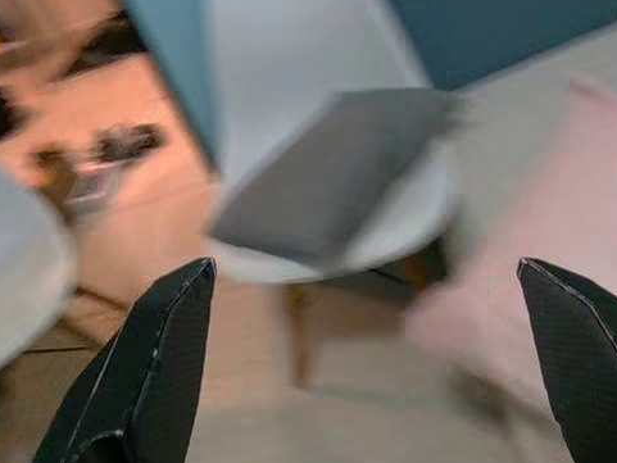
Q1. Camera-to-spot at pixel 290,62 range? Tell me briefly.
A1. About 94 centimetres from the camera.

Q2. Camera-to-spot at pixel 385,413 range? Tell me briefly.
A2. About 95 centimetres from the camera.

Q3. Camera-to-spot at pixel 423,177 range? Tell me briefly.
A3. About 79 centimetres from the camera.

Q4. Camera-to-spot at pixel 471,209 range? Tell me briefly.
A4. About 76 centimetres from the camera.

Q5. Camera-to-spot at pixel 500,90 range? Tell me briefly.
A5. About 89 centimetres from the camera.

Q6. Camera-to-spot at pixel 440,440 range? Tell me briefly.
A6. About 88 centimetres from the camera.

